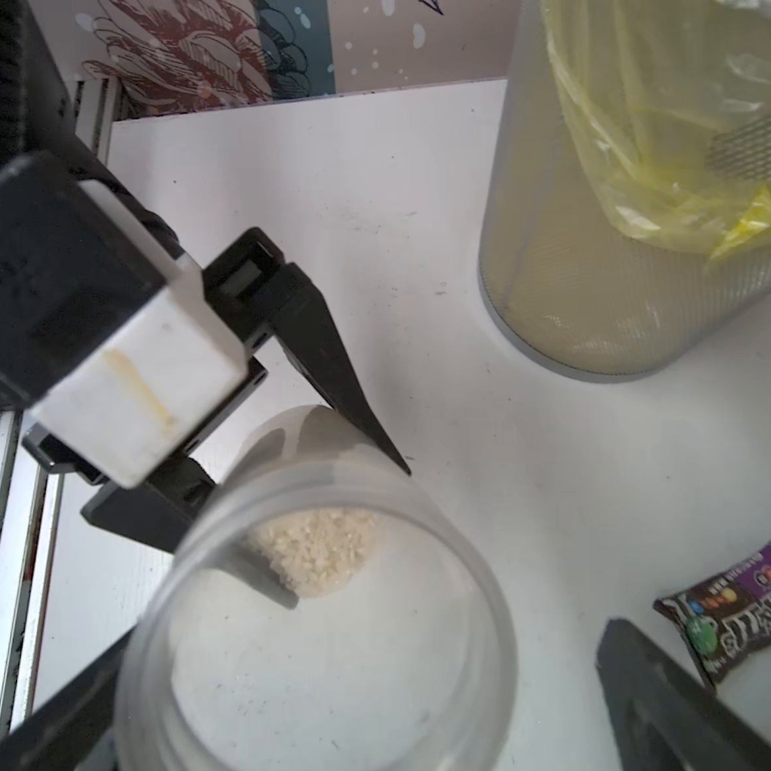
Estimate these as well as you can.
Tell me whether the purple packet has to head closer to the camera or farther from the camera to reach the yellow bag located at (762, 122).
closer

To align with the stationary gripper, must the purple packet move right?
no

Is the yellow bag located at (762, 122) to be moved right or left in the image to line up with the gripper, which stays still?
left

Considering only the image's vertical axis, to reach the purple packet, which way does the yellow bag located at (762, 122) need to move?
down

